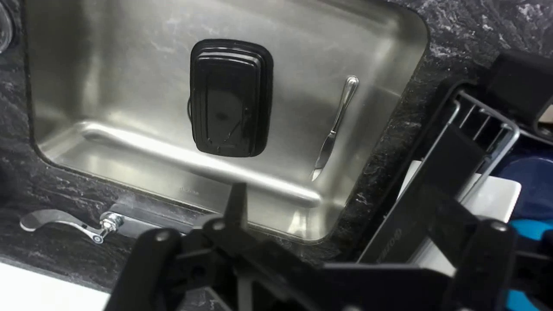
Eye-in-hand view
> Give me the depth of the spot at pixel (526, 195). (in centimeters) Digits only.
29.7
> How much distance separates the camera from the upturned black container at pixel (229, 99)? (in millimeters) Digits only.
574
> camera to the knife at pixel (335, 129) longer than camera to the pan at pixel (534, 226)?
Yes.
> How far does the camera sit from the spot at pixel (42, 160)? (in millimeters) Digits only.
575
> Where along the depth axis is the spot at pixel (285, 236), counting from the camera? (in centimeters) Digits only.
57.6
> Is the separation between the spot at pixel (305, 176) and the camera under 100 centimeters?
Yes.
